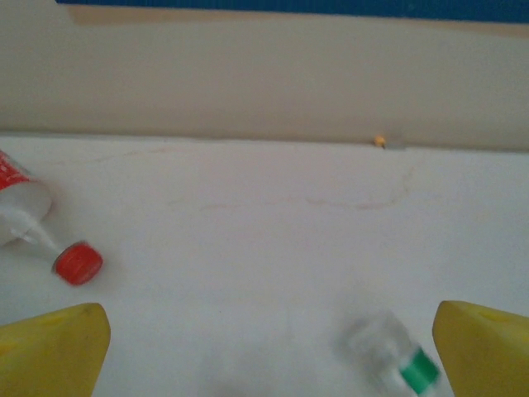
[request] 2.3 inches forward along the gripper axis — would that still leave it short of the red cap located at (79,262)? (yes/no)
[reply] Yes
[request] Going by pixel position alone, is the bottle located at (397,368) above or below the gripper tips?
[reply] Below
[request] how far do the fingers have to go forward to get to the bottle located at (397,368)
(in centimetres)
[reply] 7.0
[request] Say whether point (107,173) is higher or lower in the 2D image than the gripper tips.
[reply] Higher
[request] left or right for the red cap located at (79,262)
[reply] left
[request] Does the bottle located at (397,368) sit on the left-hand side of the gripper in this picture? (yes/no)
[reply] No
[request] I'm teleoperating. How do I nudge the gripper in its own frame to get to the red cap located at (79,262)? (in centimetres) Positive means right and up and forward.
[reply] -14.3, -7.8, 12.9
